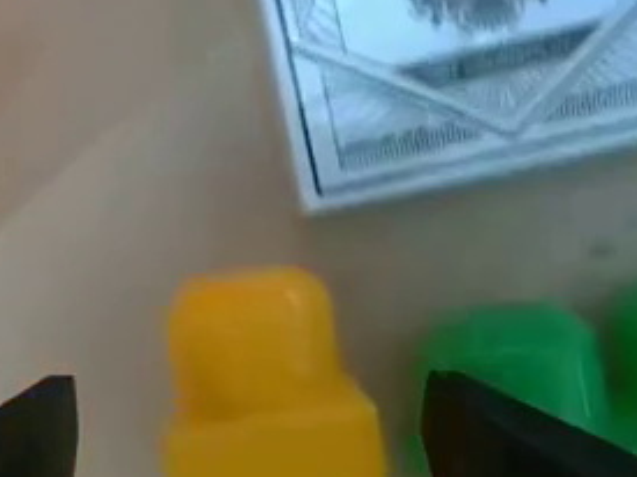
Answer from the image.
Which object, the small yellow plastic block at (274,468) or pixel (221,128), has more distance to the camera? pixel (221,128)
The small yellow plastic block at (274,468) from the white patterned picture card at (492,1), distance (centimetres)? 7
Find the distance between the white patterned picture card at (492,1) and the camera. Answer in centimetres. 12
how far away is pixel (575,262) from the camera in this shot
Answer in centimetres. 14
